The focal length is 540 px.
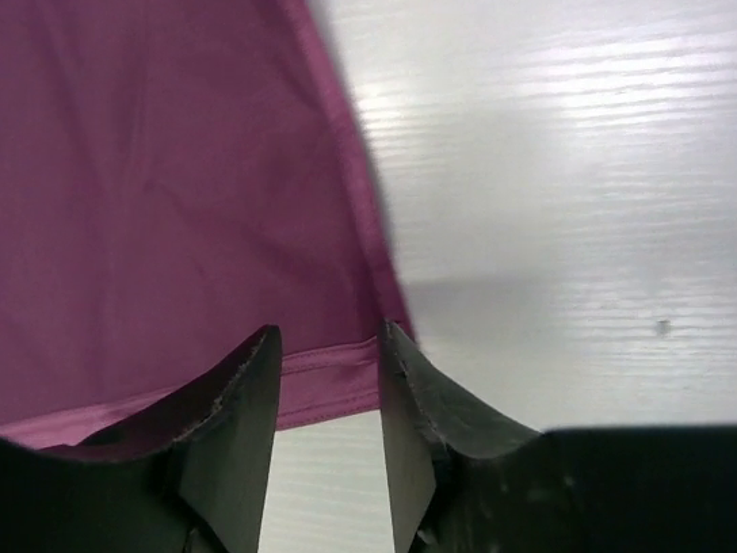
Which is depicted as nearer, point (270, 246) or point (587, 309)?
point (587, 309)

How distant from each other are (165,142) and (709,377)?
0.202 metres

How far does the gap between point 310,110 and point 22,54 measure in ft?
0.399

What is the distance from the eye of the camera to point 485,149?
17.1cm

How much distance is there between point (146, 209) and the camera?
20.6 cm

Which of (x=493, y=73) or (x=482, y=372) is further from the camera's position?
(x=482, y=372)

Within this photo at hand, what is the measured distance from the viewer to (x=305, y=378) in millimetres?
206

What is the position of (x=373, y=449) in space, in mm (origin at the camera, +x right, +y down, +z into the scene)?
(2, 66, 207)

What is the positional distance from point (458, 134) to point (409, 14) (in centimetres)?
4.1

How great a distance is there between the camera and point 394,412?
0.282 feet

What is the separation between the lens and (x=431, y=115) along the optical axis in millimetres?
173

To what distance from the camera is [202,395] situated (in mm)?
93

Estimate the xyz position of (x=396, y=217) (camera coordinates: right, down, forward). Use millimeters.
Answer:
(9, -20, 183)

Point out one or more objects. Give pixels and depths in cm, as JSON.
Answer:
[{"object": "cloth", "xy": [332, 377], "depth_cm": 20.3}]

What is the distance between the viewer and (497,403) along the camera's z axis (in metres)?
0.190

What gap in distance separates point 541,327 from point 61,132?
7.74 inches

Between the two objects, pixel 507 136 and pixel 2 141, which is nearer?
pixel 507 136

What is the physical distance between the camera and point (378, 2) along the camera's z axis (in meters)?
0.168
